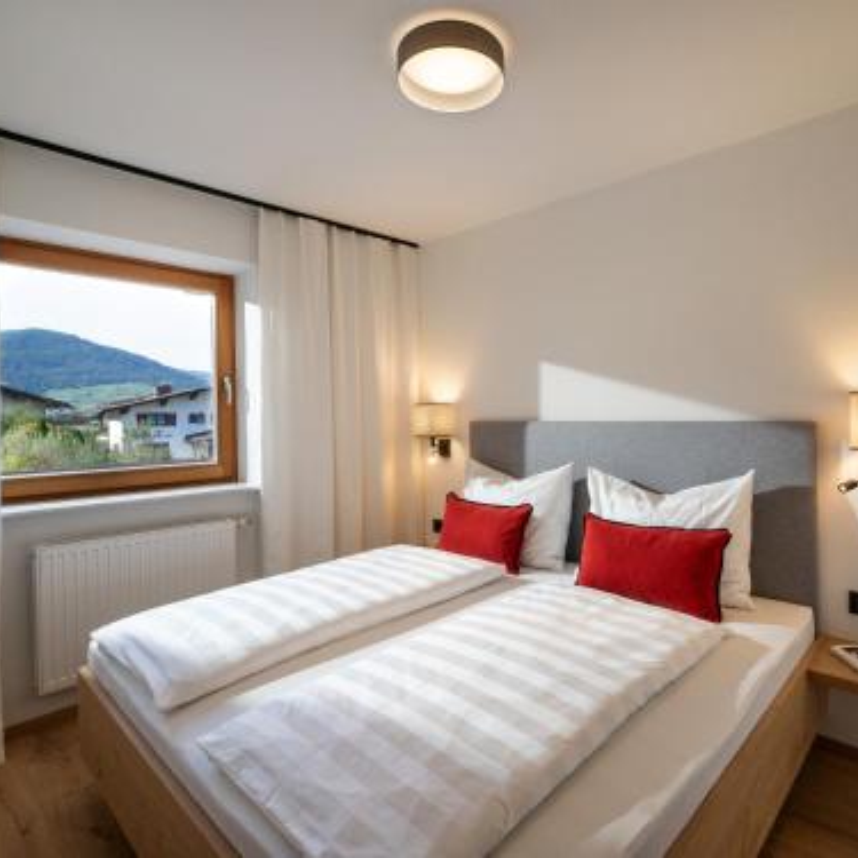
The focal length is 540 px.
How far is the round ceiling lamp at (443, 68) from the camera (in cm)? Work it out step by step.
Edges: (394, 59), (506, 59)
Physical size ≈ 34.2 cm
Apparent size = 506 − 394 = 112 px
Depth = focal length × physical size / apparent size = 540 × 34.2 / 112 = 164.9 cm
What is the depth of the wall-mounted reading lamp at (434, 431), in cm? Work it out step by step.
Edges: (440, 402), (440, 458)
Physical size ≈ 34.9 cm
Apparent size = 458 − 402 = 56 px
Depth = focal length × physical size / apparent size = 540 × 34.9 / 56 = 336.5 cm
